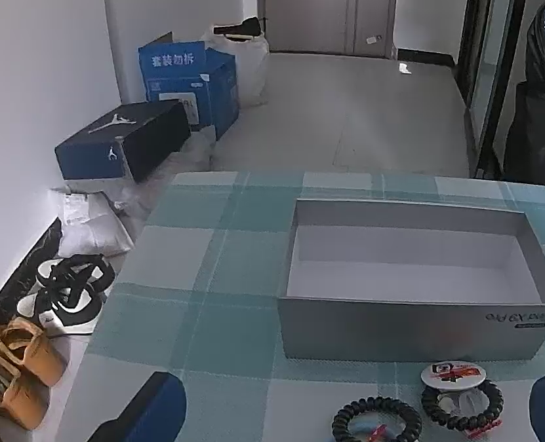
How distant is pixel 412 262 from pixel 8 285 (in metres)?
0.98

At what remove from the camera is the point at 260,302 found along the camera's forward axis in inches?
12.07

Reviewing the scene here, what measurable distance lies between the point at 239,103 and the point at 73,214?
866mm

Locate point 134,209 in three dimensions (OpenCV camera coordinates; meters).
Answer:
(-0.385, -0.037, 1.082)

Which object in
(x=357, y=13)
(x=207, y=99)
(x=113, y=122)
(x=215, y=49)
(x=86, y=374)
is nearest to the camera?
(x=86, y=374)

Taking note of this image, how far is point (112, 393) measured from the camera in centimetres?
25.0

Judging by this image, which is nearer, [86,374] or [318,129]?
[86,374]

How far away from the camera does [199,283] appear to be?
1.072 feet

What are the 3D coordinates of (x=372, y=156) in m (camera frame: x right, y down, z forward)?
(0.338, -0.227, 1.348)

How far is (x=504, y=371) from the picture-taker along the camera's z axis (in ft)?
0.76

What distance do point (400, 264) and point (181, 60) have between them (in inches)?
49.26

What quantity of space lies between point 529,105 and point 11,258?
46.09 inches

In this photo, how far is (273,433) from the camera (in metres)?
0.22

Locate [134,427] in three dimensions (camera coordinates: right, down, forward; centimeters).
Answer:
(-3.4, 4.6, 8.1)

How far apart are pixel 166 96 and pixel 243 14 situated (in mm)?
1256

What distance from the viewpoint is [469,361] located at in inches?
9.57

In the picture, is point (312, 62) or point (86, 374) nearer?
point (86, 374)

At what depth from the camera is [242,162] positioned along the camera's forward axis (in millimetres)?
1357

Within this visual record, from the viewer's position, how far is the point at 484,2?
1.47 m

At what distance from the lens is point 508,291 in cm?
28.5

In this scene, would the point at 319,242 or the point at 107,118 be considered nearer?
the point at 319,242

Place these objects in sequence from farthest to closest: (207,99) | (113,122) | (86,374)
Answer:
(207,99)
(113,122)
(86,374)

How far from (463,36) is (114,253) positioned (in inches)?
78.47
